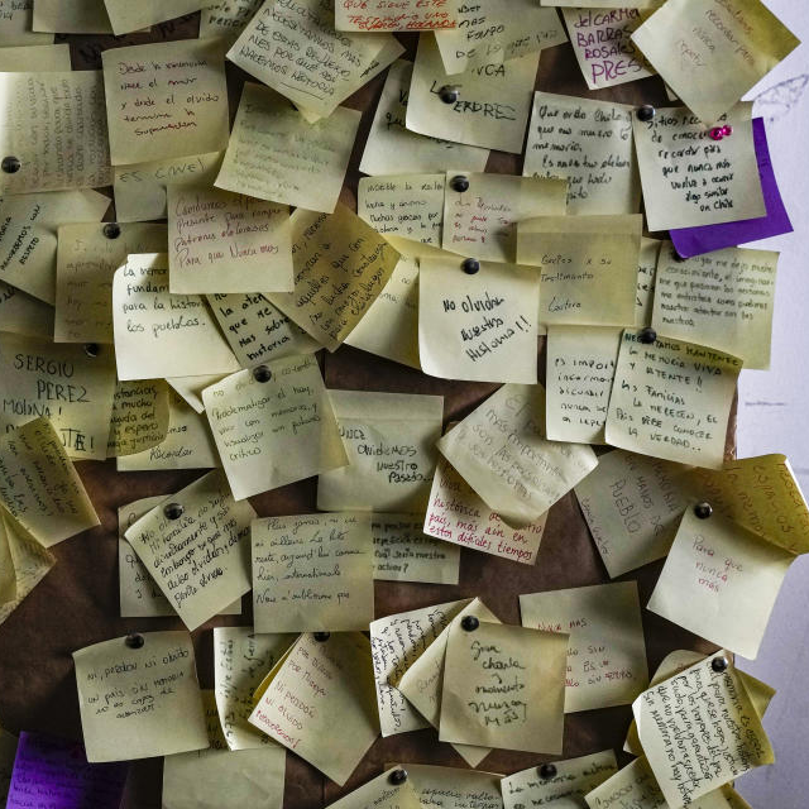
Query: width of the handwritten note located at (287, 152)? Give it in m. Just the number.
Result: 0.073
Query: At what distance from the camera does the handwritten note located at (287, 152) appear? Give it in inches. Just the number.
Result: 40.2
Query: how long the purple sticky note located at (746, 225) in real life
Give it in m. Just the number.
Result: 0.073
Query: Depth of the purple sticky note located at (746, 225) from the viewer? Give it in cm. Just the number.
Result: 103.0
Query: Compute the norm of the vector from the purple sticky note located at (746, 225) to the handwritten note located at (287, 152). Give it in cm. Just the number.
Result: 28.5
